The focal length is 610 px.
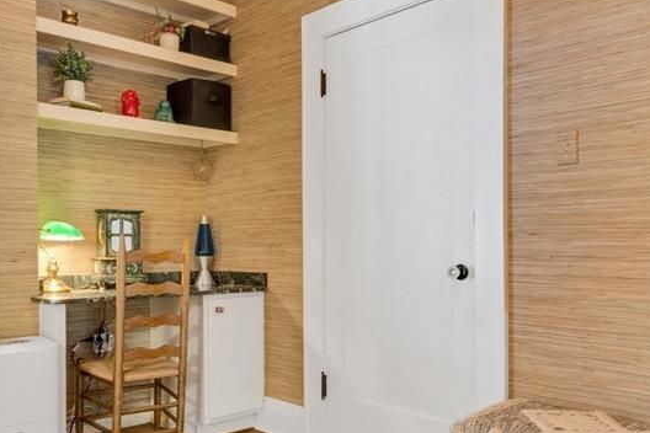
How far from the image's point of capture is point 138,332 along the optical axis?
3470 mm

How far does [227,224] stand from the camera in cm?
387

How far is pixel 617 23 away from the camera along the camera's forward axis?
2.30m

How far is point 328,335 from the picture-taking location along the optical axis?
10.7 feet

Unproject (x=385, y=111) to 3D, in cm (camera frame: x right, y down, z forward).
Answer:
(29, -51, 302)

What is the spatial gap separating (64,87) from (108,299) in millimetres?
1165

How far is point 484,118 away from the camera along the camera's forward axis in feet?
8.57

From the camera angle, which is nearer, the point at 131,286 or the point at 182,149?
the point at 131,286

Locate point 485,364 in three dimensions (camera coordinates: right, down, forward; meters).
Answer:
(0.65, 0.61, 2.58)

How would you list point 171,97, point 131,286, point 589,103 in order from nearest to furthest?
point 589,103 < point 131,286 < point 171,97

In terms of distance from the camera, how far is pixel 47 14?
10.9 ft

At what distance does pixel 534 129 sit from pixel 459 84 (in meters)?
0.41

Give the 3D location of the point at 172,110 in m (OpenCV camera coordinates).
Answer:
(-0.96, -0.67, 3.76)

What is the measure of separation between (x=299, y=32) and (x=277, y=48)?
20cm

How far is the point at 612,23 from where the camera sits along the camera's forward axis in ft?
7.58

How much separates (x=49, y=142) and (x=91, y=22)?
2.52 feet

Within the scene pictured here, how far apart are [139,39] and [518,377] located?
9.43 feet

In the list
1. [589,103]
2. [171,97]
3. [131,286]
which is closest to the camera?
[589,103]

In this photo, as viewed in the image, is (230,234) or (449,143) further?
(230,234)

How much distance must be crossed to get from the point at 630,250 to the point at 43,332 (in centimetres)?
255

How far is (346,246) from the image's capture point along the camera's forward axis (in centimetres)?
319

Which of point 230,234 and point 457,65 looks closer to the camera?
point 457,65

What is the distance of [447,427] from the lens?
8.98 feet
